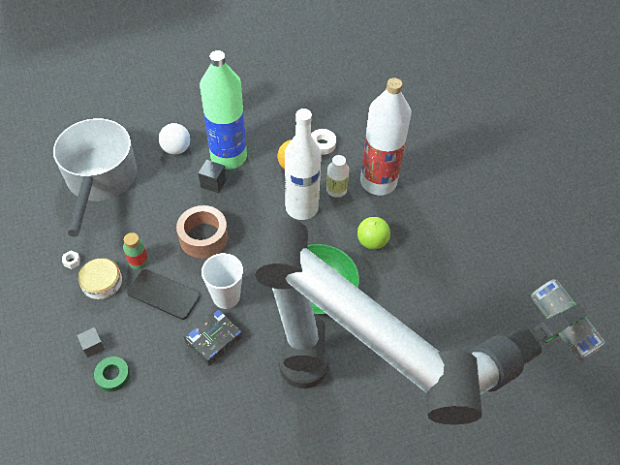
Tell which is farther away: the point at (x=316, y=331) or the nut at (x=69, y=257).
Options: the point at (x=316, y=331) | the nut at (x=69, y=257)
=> the nut at (x=69, y=257)
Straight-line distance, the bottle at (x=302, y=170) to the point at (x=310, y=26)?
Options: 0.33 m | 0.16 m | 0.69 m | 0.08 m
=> 0.69 m
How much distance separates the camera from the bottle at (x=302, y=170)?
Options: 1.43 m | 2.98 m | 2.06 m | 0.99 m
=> 1.43 m
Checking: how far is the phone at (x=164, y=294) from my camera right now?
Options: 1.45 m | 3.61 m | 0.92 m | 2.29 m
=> 1.45 m
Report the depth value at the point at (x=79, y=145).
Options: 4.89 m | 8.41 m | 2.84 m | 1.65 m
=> 1.65 m
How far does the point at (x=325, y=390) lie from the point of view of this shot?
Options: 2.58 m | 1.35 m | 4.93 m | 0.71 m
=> 1.35 m
